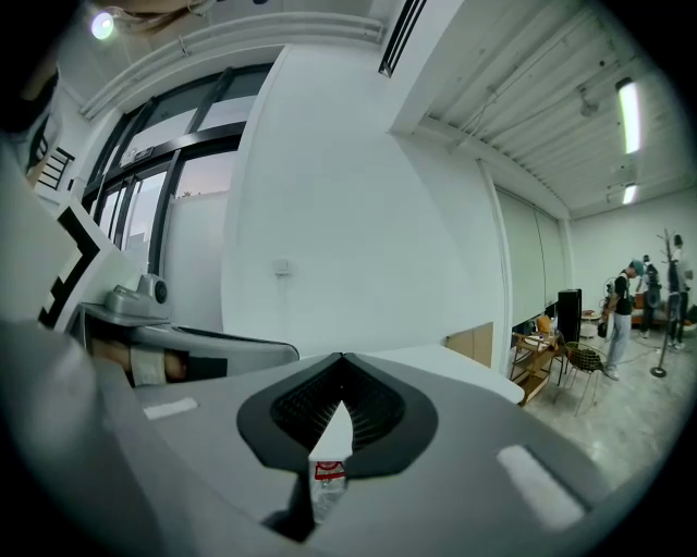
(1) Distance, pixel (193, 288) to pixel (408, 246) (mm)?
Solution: 1657 millimeters
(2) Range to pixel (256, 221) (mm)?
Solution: 856 millimeters
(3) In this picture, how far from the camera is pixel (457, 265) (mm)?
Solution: 1073 millimeters
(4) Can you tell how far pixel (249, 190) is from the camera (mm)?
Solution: 854 millimeters
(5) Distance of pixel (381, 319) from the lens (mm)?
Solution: 947 millimeters
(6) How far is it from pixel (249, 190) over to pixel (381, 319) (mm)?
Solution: 1113 millimeters
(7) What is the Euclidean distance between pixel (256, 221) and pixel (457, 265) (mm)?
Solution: 1372 millimeters
